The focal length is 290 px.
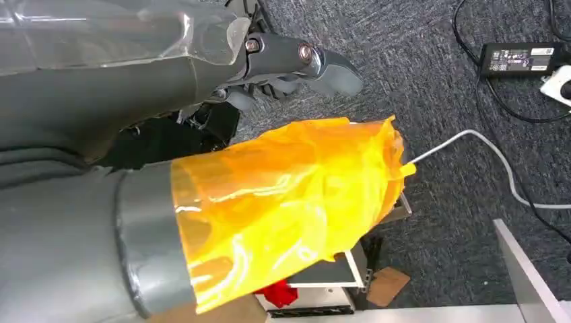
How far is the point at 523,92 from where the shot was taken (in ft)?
1.612

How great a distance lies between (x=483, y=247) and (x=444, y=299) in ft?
0.643

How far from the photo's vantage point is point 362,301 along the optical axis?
828 mm

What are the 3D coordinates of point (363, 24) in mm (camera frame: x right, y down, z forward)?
(143, -250, 525)

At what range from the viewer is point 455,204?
617 millimetres

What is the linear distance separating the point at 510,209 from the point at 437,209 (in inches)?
5.25

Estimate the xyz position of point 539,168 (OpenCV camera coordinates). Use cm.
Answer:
(47.0, 1.0, 53.5)

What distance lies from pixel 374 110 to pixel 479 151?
21.0cm

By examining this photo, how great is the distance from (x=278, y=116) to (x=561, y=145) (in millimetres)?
527

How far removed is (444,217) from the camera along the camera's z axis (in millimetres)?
637

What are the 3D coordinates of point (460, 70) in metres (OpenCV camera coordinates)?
(0.307, -0.163, 0.508)

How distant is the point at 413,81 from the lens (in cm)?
54.0

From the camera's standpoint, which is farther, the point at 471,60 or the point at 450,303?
the point at 450,303

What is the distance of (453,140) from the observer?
0.558 meters

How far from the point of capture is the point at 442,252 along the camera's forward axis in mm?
681

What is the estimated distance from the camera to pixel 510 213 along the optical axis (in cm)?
58.8

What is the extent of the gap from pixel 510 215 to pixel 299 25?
0.572 meters

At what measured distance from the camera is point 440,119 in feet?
1.812

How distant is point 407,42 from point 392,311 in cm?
69.7
